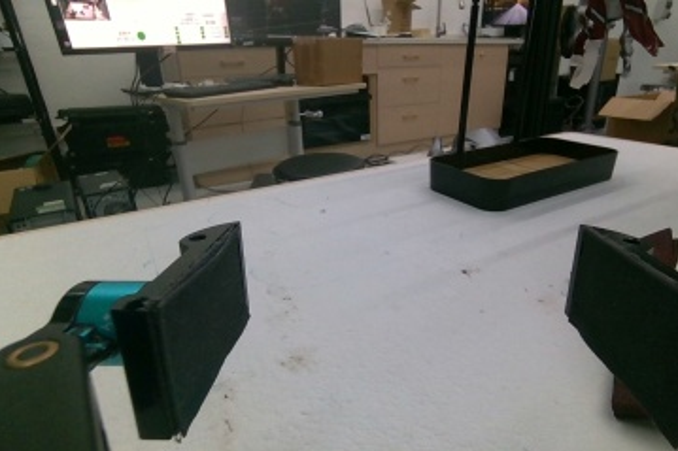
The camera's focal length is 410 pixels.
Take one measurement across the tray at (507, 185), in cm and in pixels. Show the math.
Real size ≈ 19.9 cm
Edge pixels: (433, 190), (615, 155)
Apparent size = sqrt((615 - 433)^2 + (190 - 155)^2) = 185 px
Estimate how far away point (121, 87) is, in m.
2.50
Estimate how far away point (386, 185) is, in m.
0.44
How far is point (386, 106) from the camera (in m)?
2.85
